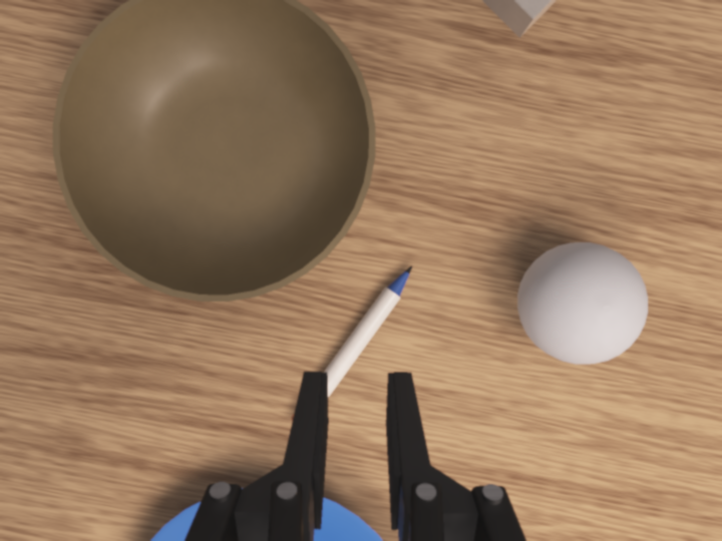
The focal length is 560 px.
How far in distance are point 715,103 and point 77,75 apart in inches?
12.23

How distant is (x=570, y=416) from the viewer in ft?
0.96

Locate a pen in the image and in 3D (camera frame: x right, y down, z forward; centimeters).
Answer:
(365, 331), at (0.2, 3.0, 28.3)

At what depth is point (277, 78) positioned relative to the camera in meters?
0.28

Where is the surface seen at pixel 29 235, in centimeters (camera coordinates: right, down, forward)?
(-17.1, -1.8, 29.1)

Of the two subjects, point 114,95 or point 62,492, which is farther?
point 62,492

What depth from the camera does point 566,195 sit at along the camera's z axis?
0.29 metres

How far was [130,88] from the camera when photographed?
0.27 meters

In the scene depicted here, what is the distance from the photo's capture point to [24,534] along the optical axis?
11.65 inches

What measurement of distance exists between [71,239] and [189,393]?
100mm

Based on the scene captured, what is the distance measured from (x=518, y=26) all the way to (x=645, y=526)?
0.27m

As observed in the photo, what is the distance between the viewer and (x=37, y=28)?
288 mm

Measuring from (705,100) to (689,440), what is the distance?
17.6 centimetres

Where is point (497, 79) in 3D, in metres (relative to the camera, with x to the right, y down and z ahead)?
(0.070, -0.098, 0.289)

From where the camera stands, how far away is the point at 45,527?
0.30 metres

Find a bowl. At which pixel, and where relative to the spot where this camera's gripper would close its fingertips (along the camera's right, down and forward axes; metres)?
[214, 143], offset (-0.073, -0.104, 0.112)

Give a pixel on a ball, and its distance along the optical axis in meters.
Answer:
(583,303), 0.237 meters

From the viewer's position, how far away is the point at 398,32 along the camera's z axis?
288 mm
